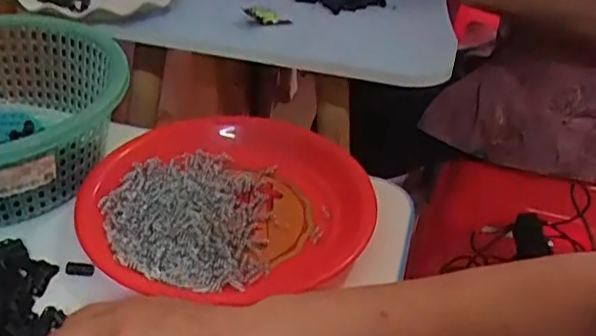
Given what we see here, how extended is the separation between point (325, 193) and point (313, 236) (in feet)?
0.175

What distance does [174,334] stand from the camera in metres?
0.296

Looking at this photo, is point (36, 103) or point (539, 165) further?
point (539, 165)

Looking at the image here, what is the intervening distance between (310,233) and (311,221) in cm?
1.8

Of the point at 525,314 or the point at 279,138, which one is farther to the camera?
the point at 279,138

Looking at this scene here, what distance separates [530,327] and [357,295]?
3.88 inches

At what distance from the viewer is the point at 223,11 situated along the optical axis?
0.654 meters

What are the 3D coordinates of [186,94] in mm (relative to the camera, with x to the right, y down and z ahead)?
(-294, -194, 1562)

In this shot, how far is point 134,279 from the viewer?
0.394 metres

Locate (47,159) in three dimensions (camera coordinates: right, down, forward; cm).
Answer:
(-18.6, -0.6, 44.0)

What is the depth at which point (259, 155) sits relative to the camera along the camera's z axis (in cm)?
56.0

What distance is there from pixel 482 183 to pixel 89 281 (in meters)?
0.750

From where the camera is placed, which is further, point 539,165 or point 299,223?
point 539,165

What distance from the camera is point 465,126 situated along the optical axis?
2.838ft

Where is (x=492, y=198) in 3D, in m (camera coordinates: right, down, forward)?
(0.338, 0.053, 1.027)

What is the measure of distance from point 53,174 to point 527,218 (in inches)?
22.89

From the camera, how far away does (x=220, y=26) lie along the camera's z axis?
2.178ft

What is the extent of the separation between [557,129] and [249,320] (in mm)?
637

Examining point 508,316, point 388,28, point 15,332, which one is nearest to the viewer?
point 508,316

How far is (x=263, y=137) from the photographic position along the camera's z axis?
21.93 inches

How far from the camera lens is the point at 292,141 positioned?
1.784 feet

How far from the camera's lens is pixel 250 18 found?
655 mm

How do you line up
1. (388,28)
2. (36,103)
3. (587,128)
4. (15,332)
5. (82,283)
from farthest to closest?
1. (587,128)
2. (388,28)
3. (36,103)
4. (82,283)
5. (15,332)
